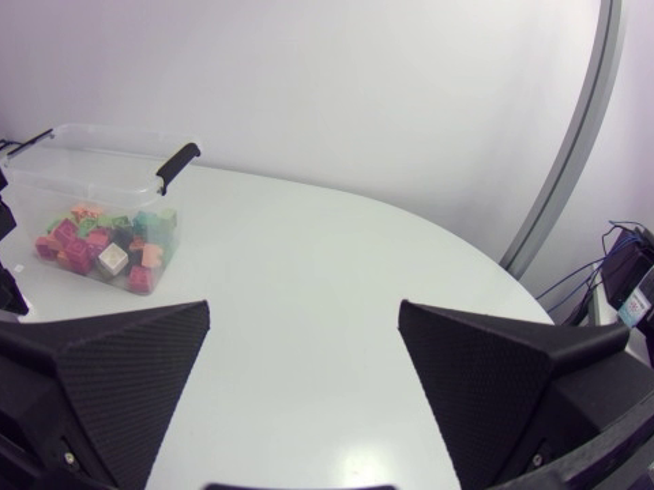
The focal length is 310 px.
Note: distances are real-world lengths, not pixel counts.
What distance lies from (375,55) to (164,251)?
57.9cm

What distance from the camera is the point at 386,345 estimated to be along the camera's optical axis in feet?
1.364

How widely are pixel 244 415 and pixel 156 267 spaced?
0.220m

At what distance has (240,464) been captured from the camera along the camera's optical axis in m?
0.242

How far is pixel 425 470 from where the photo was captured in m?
0.272

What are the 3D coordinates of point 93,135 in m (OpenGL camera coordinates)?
(-0.375, 0.174, -0.372)

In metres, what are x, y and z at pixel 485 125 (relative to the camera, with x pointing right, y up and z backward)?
(0.418, 0.302, -0.688)

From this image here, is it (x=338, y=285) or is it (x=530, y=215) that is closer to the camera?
(x=338, y=285)

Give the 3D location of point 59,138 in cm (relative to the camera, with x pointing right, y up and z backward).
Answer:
(-44.0, 17.2, -34.6)

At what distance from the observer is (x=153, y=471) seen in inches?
8.06

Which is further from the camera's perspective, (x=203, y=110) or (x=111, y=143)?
(x=203, y=110)

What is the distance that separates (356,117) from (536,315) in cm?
60.4

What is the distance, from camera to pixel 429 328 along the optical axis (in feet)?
0.280

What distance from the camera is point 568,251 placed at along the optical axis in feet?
3.106

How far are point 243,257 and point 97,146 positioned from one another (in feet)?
1.027

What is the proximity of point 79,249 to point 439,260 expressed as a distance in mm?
640

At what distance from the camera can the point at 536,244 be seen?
0.603m

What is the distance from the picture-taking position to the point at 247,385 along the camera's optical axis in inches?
12.52

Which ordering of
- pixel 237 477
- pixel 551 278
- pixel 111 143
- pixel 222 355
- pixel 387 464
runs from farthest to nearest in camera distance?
pixel 551 278 → pixel 111 143 → pixel 222 355 → pixel 387 464 → pixel 237 477

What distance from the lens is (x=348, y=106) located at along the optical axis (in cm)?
66.0

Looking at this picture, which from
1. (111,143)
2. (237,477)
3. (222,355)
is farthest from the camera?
(111,143)

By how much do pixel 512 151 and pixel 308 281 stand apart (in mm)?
684

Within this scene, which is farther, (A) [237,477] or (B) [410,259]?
(B) [410,259]
